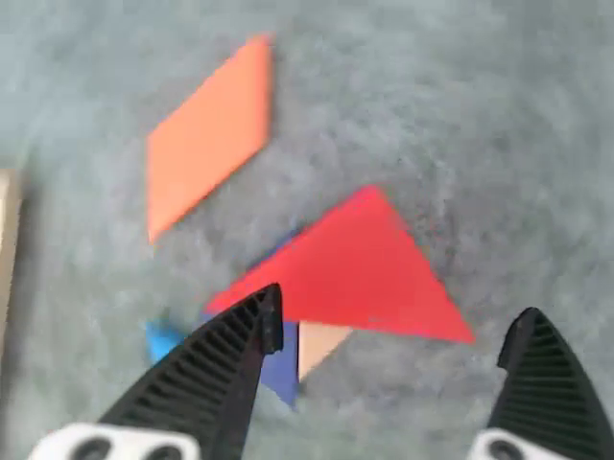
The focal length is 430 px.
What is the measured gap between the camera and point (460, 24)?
14.6cm

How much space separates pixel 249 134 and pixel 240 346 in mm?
68

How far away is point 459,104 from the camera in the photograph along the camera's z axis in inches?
5.94

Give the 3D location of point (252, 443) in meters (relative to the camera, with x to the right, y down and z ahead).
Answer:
(-0.024, 0.081, 0.166)

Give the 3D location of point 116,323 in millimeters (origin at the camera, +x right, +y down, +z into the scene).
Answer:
(-70, 33, 153)

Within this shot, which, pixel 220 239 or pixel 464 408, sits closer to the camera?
pixel 220 239

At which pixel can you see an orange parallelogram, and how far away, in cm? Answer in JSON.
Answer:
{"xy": [206, 139], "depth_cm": 13.7}

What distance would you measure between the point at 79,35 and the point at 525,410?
16.0cm

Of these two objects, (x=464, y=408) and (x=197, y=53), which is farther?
(x=464, y=408)

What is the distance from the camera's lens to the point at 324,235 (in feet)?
0.488

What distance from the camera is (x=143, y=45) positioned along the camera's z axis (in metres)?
0.139

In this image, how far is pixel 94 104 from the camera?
141 millimetres

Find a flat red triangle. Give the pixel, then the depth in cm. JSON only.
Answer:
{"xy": [355, 269], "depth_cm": 15.1}

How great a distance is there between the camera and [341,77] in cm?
14.6

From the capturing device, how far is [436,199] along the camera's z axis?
0.156m

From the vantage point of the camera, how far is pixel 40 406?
0.156m

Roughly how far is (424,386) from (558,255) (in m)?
0.072

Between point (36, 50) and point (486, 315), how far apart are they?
180mm
